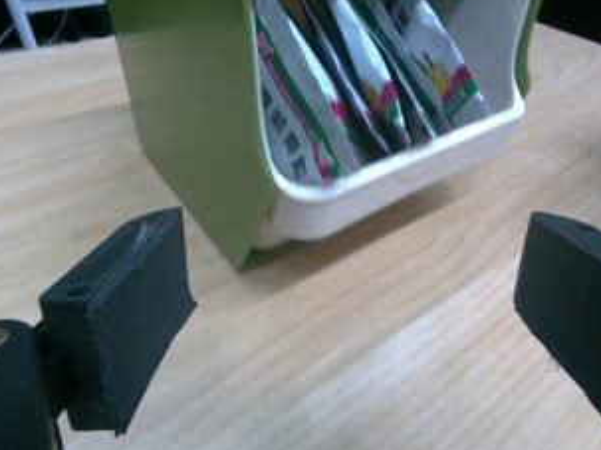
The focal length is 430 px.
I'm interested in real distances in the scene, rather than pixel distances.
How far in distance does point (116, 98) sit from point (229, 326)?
21.2cm

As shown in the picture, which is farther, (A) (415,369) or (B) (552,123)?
(B) (552,123)

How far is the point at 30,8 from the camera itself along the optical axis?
4.722 ft

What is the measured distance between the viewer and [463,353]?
16.6 centimetres

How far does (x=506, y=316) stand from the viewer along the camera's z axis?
0.591 feet

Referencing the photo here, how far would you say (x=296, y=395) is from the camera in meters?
0.152

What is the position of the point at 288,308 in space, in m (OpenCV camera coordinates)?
(-0.005, 0.035, 0.179)

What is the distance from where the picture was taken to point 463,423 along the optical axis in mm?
146

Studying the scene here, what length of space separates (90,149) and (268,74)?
16.1 centimetres

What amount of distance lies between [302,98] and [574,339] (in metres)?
0.102

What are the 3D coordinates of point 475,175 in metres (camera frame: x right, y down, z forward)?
(0.105, -0.030, 0.256)

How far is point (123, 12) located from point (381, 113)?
4.78 inches

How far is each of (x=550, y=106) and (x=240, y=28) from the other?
1.000 feet

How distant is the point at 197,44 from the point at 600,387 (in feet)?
0.454

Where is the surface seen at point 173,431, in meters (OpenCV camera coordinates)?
(-0.041, 0.067, 0.141)

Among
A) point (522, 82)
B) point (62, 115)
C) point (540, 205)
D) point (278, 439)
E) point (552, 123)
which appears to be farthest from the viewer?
point (552, 123)

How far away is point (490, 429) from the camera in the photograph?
0.145 metres

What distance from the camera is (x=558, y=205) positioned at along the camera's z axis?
238 mm

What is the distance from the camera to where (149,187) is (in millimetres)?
234

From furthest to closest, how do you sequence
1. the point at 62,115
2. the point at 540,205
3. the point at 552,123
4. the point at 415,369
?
the point at 552,123 → the point at 62,115 → the point at 540,205 → the point at 415,369

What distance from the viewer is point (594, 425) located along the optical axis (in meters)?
0.147

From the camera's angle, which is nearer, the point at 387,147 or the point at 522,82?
the point at 387,147

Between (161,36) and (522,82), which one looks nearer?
(161,36)
